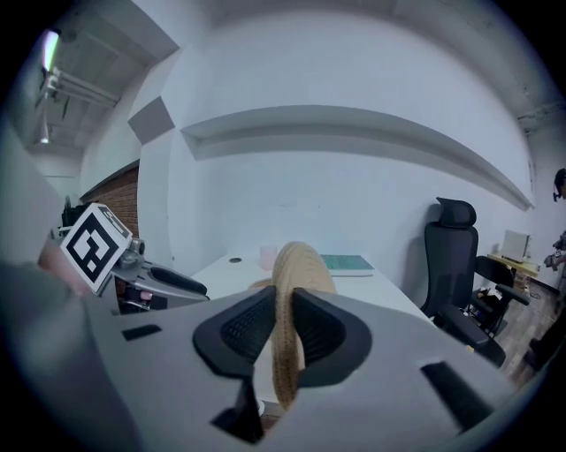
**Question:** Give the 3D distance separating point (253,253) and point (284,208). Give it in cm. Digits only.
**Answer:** 31.1

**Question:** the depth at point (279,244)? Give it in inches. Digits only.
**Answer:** 28.0

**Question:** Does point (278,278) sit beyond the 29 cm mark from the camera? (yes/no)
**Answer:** No

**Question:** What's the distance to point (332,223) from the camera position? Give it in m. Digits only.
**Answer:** 0.666

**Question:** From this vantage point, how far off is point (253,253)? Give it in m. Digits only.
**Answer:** 0.737

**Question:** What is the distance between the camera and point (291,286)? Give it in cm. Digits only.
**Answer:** 11.0

